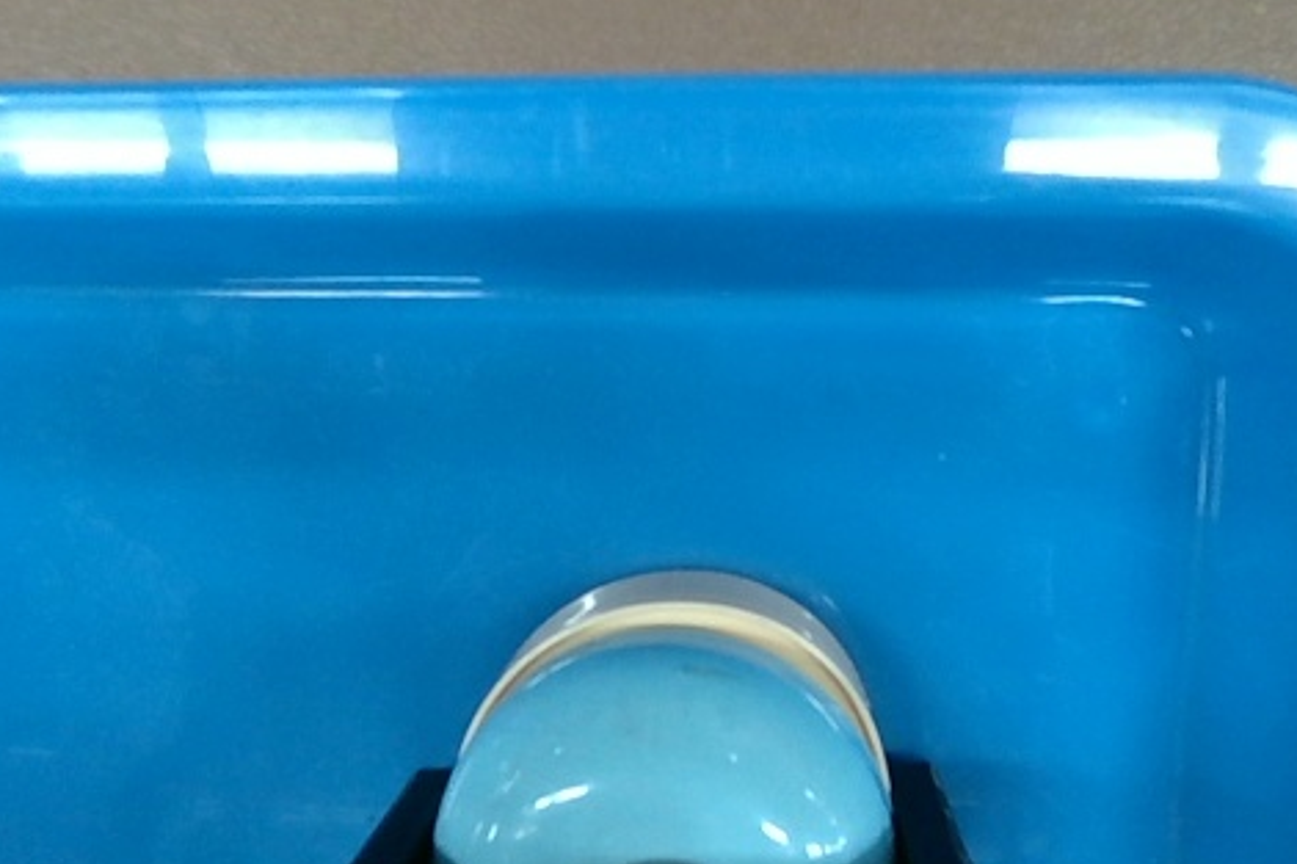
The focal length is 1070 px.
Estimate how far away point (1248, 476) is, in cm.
13.6
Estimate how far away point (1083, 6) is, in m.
0.139
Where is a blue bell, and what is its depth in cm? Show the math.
Position in the image: (671, 818)
Opposite edges: (437, 825), (889, 825)
Size in pixels = 889 − 437 = 452 px
Real size ≈ 5.4 cm
Depth = focal length × real size ÷ size in pixels = 1070 × 5.4 ÷ 452 = 12.8 cm
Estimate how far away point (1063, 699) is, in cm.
15.0
